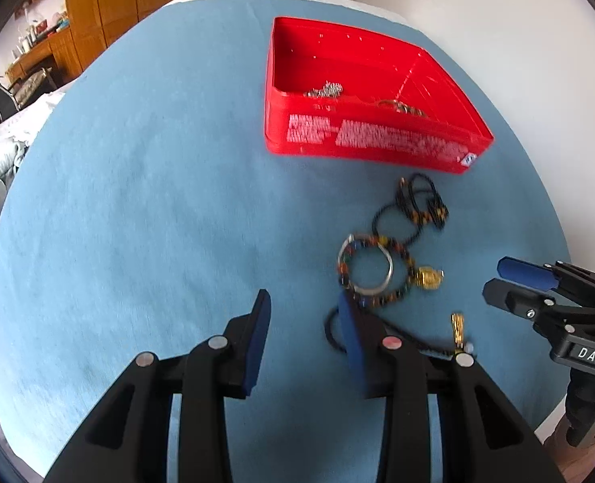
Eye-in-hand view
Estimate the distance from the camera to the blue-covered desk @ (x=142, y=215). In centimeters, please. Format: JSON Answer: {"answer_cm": 16.9}
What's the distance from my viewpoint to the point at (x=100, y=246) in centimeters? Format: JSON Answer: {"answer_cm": 15.3}
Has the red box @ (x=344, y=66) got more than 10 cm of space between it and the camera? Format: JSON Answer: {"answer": true}
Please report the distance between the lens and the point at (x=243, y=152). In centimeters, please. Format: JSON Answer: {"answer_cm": 20.8}
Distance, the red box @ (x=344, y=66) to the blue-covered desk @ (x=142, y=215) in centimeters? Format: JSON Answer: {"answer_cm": 34.1}
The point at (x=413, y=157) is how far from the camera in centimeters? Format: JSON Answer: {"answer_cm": 21.9}
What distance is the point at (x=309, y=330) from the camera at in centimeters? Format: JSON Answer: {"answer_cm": 15.6}
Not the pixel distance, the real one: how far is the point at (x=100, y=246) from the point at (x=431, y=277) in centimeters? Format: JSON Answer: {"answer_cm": 27.1}
